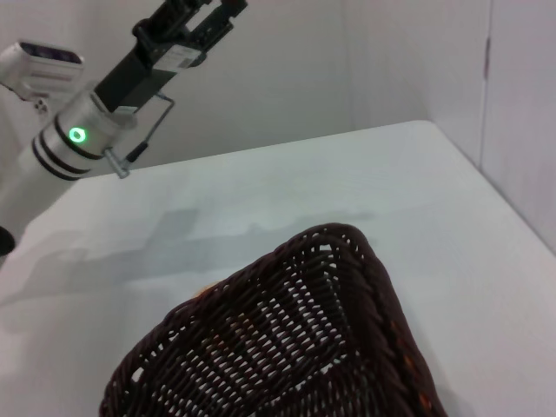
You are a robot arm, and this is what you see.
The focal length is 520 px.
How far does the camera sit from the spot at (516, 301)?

48.1 centimetres.

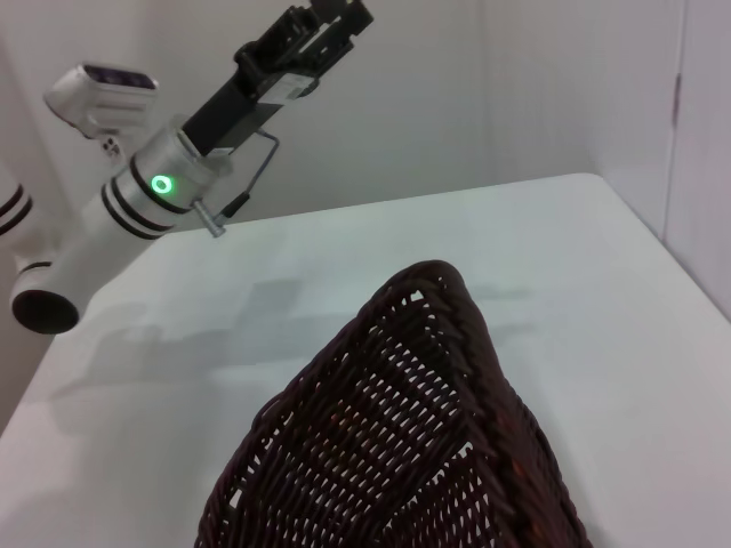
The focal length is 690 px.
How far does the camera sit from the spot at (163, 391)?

60.5 centimetres.

